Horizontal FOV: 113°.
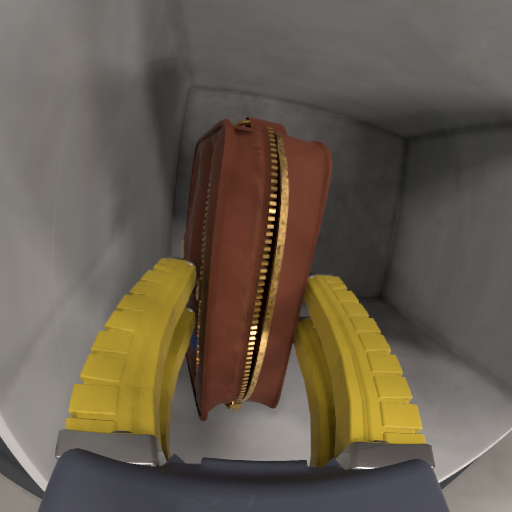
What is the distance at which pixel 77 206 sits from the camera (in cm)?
11.1

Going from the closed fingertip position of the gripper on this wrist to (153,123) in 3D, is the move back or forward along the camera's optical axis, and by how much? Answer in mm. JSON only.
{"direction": "forward", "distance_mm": 82}

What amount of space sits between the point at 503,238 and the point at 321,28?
14.12 inches

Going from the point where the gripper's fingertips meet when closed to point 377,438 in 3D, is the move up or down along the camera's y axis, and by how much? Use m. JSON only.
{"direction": "down", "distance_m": 0.021}

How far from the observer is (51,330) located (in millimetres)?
90

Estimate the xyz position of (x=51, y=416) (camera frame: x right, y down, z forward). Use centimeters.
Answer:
(-9.5, 7.5, 7.8)

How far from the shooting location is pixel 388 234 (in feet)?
1.69

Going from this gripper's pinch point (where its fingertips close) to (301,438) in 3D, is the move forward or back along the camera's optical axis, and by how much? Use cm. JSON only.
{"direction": "forward", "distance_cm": 3.7}

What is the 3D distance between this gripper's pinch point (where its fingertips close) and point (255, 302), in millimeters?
22

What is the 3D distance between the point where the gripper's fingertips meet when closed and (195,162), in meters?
0.12

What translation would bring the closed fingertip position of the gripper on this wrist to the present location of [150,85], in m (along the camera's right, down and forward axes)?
(-0.090, -0.181, 0.042)

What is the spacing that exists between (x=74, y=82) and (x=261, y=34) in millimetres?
229

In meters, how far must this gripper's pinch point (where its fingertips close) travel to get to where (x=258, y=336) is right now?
0.07

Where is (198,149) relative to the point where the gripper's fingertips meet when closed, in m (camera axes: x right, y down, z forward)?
(-0.040, -0.110, 0.043)

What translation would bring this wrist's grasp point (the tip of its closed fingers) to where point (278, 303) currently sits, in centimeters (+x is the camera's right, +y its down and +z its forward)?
(1.6, -0.4, -1.7)

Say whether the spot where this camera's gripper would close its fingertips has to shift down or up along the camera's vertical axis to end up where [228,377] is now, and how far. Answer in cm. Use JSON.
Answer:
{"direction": "down", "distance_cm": 4.3}

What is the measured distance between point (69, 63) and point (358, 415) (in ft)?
0.55

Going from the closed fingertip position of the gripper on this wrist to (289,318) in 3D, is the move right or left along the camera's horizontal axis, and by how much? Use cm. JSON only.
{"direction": "right", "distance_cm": 2.3}

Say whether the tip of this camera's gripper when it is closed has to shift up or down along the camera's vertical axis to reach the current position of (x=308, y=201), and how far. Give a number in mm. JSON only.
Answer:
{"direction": "up", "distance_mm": 53}

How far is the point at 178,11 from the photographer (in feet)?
0.55
